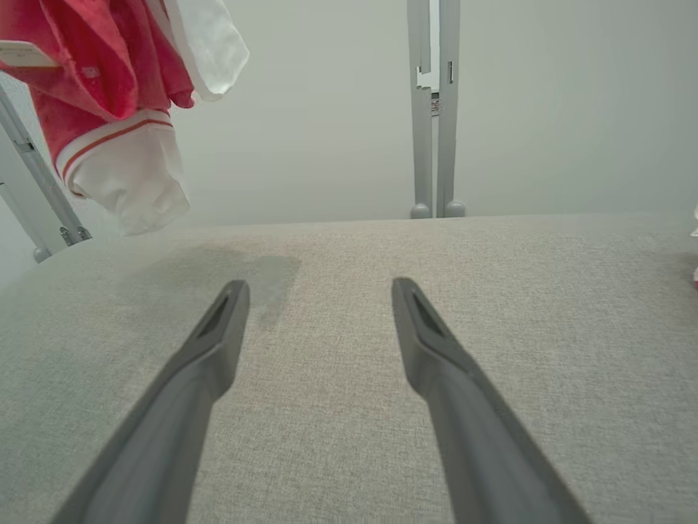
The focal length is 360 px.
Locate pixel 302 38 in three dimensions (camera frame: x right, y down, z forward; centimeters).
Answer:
(-8.3, -40.4, 63.6)

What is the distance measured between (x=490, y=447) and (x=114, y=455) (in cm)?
6.4

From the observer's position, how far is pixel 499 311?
307 millimetres

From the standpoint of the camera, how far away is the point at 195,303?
1.189 ft

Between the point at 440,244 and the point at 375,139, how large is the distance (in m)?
0.39

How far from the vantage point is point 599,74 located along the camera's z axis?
2.003ft

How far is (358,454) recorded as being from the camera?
223 mm

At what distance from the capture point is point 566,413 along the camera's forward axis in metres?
0.23

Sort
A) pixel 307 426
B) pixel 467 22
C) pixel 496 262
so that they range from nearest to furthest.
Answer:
pixel 307 426, pixel 496 262, pixel 467 22

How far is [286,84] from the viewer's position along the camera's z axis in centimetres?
68.4

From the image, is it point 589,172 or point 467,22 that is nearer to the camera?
point 467,22

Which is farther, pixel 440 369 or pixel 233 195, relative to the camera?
pixel 233 195

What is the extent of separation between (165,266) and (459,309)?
356mm

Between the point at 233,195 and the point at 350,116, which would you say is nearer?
the point at 350,116

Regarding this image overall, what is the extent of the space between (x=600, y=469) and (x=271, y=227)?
43.1 cm

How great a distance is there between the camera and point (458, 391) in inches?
2.98

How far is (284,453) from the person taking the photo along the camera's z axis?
228 millimetres

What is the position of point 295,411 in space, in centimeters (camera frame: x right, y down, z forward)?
(-3.8, 10.5, 25.0)

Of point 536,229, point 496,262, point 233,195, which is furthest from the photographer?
point 233,195

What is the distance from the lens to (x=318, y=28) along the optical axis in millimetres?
625

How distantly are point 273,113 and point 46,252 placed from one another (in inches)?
29.87

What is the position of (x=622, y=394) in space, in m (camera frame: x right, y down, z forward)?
(0.170, 0.082, 0.239)

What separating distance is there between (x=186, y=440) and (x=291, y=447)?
7.47 inches
